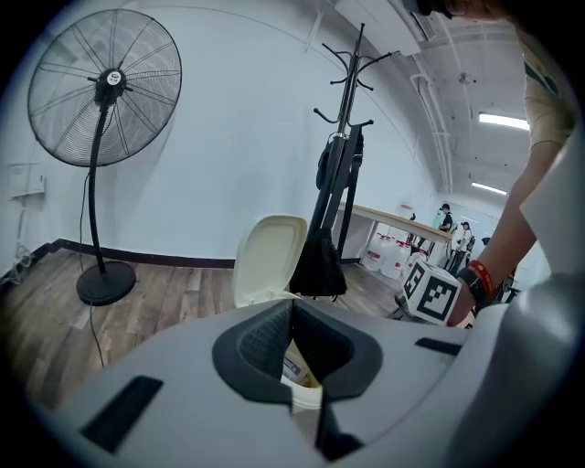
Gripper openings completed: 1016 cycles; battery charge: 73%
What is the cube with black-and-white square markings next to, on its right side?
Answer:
A person's hand
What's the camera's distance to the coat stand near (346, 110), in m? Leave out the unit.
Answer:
0.487
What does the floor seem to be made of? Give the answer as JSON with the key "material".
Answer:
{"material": "wood"}
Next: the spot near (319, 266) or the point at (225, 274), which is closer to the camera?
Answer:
spot near (319, 266)
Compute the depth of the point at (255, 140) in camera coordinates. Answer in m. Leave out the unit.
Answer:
0.870
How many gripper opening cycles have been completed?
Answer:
1016 cycles
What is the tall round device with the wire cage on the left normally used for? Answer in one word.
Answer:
Cooling
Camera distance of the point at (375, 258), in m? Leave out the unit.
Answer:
1.861
